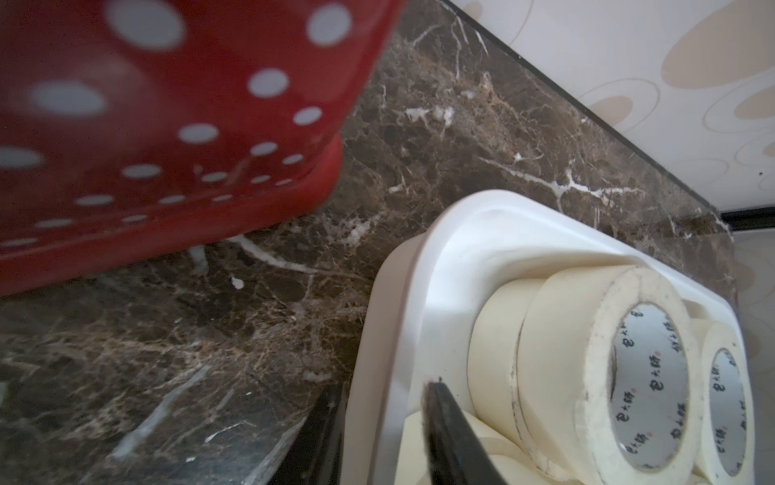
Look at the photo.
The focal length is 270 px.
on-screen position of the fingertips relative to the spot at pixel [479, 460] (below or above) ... Above.
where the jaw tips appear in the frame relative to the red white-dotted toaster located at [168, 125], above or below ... Below.
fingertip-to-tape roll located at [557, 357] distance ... 9.5 cm.
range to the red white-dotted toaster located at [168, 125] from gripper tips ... 9.2 cm.
